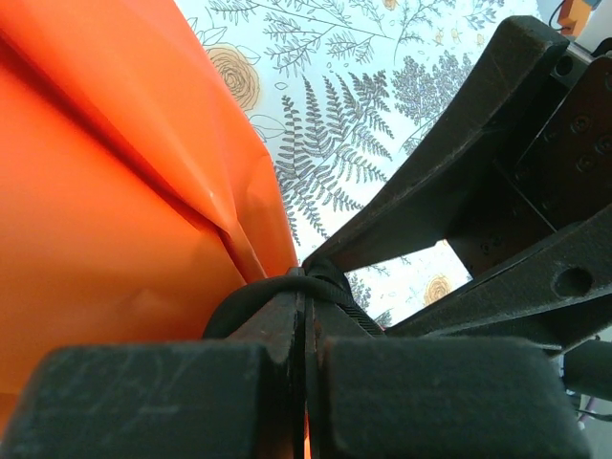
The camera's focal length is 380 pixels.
Between the desk located at x=344, y=115 and the narrow black woven ribbon located at x=251, y=295, the object deeper in the scene is the desk.
From the viewpoint of this photo, the spot at x=505, y=252 is 0.153 metres away.
In this image, the depth of the spot at x=338, y=269 is roughly 0.154 metres.
